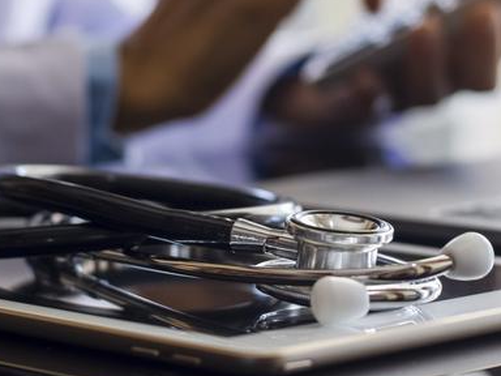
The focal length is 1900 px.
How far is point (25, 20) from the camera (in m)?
1.076
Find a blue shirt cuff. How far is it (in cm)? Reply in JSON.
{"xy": [102, 102], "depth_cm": 84.6}
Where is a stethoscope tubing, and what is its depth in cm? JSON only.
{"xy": [71, 196], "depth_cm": 54.0}
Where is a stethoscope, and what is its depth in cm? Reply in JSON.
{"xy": [184, 238], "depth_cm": 53.0}
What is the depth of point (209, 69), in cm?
88.6
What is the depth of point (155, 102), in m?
0.884
